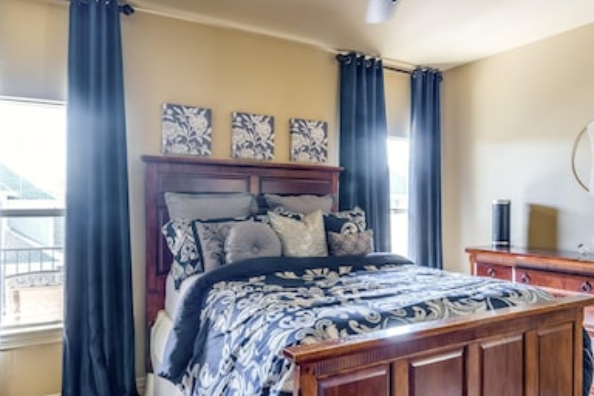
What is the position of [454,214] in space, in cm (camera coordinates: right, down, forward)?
(160, 17, 472)

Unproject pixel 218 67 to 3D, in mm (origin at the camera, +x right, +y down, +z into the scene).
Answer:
(-589, -988, 3696)

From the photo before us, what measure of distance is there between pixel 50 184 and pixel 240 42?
1732mm

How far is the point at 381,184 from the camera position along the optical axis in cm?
425

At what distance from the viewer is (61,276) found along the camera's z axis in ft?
10.5

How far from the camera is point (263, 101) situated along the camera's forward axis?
388 cm

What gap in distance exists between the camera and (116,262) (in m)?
3.14

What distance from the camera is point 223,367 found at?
193cm

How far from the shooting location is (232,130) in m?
3.72

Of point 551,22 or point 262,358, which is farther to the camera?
point 551,22

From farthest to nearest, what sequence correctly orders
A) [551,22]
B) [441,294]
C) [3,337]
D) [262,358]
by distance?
[551,22], [3,337], [441,294], [262,358]

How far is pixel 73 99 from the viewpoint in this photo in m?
3.10

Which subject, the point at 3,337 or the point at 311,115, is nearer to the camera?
the point at 3,337

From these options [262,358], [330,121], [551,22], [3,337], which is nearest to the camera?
[262,358]

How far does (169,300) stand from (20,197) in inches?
45.1

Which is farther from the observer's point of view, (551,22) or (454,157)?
(454,157)

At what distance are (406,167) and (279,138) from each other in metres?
1.42

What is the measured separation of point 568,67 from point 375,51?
1.58m

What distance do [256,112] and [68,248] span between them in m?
1.70

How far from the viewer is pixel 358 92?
4223 millimetres

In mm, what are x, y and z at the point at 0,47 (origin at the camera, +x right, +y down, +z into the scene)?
(-1801, -911, 3028)

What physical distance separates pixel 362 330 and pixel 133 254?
214cm

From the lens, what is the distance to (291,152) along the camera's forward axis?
3.97m
